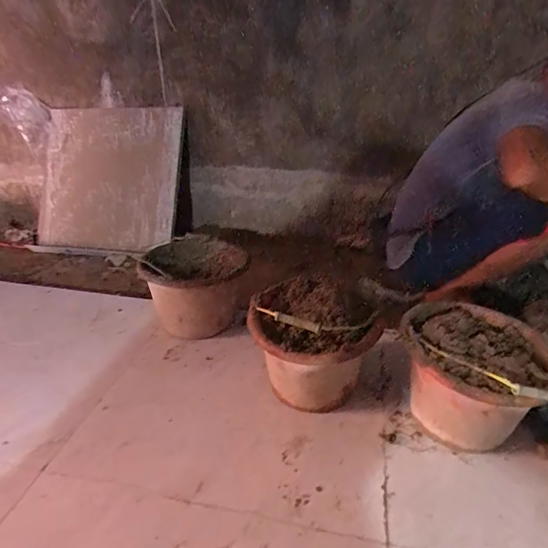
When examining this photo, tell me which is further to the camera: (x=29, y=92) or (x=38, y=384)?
(x=29, y=92)

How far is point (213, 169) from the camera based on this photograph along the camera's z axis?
1507 mm

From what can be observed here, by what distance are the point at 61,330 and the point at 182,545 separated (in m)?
0.703

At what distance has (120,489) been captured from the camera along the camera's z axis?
2.294ft

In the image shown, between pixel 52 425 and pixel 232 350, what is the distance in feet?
1.327

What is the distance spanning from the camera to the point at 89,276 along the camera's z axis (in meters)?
1.490

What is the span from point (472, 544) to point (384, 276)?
75.3cm

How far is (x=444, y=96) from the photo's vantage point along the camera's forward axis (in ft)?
3.878

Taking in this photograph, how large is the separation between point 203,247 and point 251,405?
0.495 m

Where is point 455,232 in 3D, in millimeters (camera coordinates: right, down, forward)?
(483, -111, 1111)

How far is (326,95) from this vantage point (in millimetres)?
1251

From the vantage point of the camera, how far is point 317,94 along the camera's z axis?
4.097ft

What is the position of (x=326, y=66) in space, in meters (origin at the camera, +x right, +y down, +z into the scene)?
(0.144, -0.570, 1.149)

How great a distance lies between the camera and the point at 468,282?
42.38 inches

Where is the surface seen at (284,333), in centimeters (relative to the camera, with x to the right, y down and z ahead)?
(1.9, 11.1, 77.4)

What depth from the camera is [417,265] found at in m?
1.196

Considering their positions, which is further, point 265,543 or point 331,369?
point 331,369

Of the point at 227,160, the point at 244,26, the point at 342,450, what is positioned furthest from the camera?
the point at 227,160

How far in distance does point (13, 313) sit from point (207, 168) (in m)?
0.770

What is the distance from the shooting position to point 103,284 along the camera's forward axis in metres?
1.444

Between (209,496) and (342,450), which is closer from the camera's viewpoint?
(209,496)

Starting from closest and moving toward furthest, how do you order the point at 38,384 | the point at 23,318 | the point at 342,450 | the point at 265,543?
1. the point at 265,543
2. the point at 342,450
3. the point at 38,384
4. the point at 23,318

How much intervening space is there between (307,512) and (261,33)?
41.93 inches
